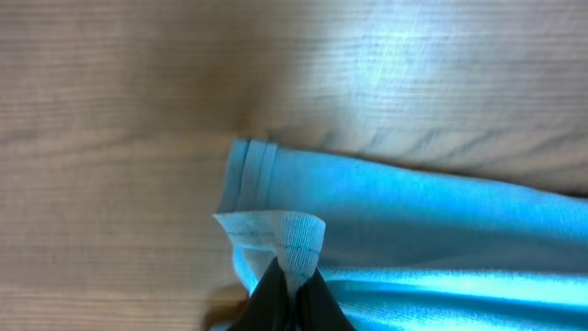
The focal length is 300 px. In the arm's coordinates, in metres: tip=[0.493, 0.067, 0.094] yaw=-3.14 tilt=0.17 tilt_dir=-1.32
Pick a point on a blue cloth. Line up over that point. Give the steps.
Blue cloth: pixel (447, 252)
Spot straight below the gripper: (299, 177)
Offset right in the image ≈ 0.096 m
Offset up in the image ≈ -0.047 m
Image right, in the arm's axes = (cos(yaw), sin(yaw)) = (cos(-3.14), sin(-3.14)) = (-1.000, -0.002)
Image up, in the arm's axes = (-sin(yaw), cos(yaw)) = (0.002, -1.000)
Move = offset right × image right + offset up × image up = 0.096 × (-1.000, -0.002) + (-0.047) × (0.002, -1.000) = (-0.096, 0.047) m
Goal = tip + move = (0.493, 0.067) + (-0.096, 0.047) = (0.397, 0.114) m
Distance to move = √((-0.096)² + 0.047²) = 0.107 m
Lined up already (within 0.02 m)? 0.107 ≥ 0.02, so no
